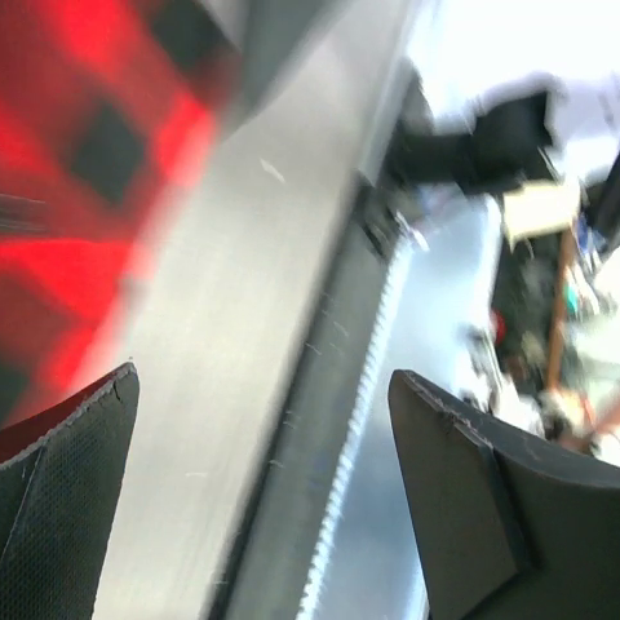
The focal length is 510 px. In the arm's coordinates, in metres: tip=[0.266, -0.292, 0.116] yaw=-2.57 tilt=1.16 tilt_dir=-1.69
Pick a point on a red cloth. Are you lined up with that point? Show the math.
Red cloth: at (32, 125)
Spot straight below the gripper: (93, 349)
Gap right in the picture ~ -0.025 m
Gap up in the picture ~ 0.077 m
Picture right, in the arm's axes = (cos(yaw), sin(yaw)) = (cos(-2.57), sin(-2.57)) = (-0.841, -0.541)
Picture up, in the arm's axes = (-sin(yaw), cos(yaw)) = (0.541, -0.841)
Move = gap right * picture right + gap up * picture up = -0.025 * (-0.841, -0.541) + 0.077 * (0.541, -0.841) = (0.063, -0.051) m
Goal = tip + move = (0.266, -0.292) + (0.063, -0.051) = (0.329, -0.343) m
Distance to move = sqrt(0.063**2 + (-0.051)**2) = 0.081 m
Lined up (within 0.02 m)? 0.081 >= 0.02, so no
